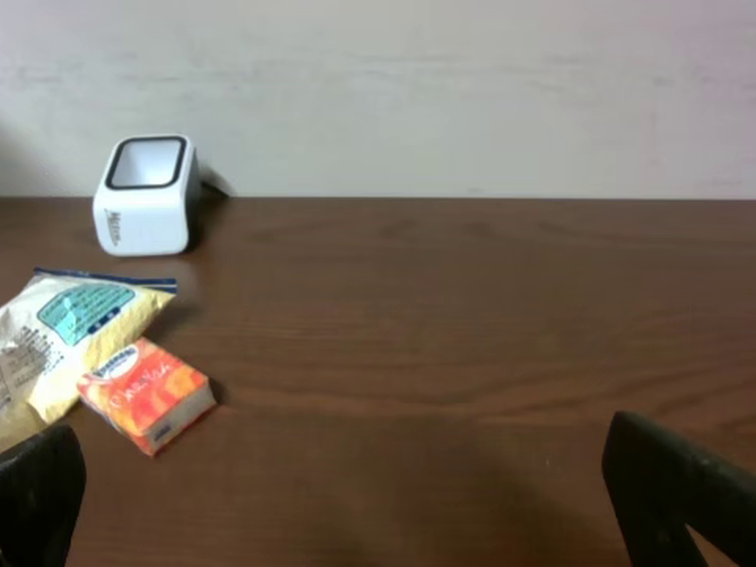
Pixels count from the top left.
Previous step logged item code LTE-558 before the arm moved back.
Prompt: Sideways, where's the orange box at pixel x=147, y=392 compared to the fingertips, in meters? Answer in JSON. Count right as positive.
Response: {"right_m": -0.112}

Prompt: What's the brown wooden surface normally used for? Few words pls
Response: Setting things down to work on

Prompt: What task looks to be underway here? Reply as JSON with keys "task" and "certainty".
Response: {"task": "picking up packaged items and scanning them", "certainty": "medium"}

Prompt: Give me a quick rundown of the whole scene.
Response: A dark brown wood surface sits against a pale wall, with everything grouped on the left: a white boxy device with a dark-framed window, a plastic bag with a blue top edge, and a small orange-red box. The right side of the surface is clear, and black gripper fingers show at both lower corners.

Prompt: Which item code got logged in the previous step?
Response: The logged item code was LTE-558.

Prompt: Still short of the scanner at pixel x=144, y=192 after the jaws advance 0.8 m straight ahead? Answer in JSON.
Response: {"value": false}

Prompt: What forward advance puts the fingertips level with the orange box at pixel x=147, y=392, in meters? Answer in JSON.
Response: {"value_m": 0.175}

